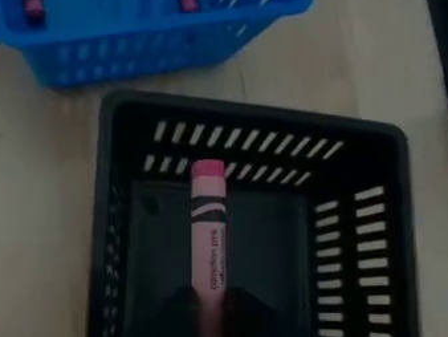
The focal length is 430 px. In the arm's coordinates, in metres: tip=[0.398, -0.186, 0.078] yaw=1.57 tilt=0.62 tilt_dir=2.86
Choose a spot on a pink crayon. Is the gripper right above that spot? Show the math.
Pink crayon: pixel (208, 258)
Spot straight below the gripper: (162, 323)
Error right in the picture ≈ -0.002 m
Error up in the picture ≈ 0.012 m
Picture right, in the arm's axes = (cos(yaw), sin(yaw)) = (cos(1.57), sin(1.57)) = (0.001, 1.000)
Picture up, in the arm's axes = (-sin(yaw), cos(yaw)) = (-1.000, 0.001)
Move = error right × picture right + error up × picture up = -0.002 × (0.001, 1.000) + 0.012 × (-1.000, 0.001) = (-0.012, -0.002) m
Target = tip + move = (0.398, -0.186) + (-0.012, -0.002) = (0.386, -0.188) m
Length of the move = √((-0.012)² + (-0.002)²) = 0.012 m
Lined up (within 0.02 m)? 0.012 < 0.02, so yes
